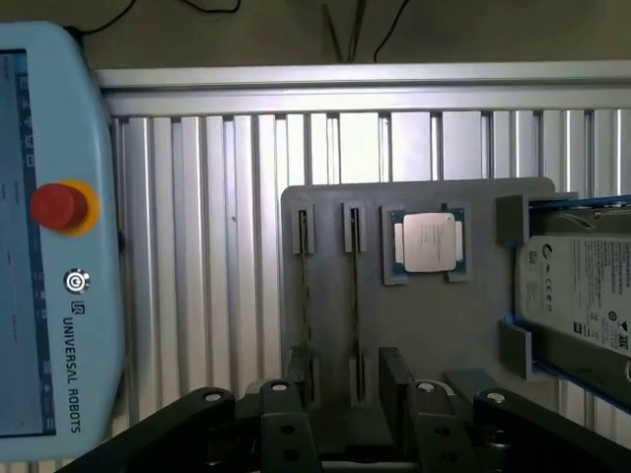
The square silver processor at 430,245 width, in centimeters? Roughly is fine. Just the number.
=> 4
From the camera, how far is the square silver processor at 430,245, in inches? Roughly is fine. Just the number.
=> 11
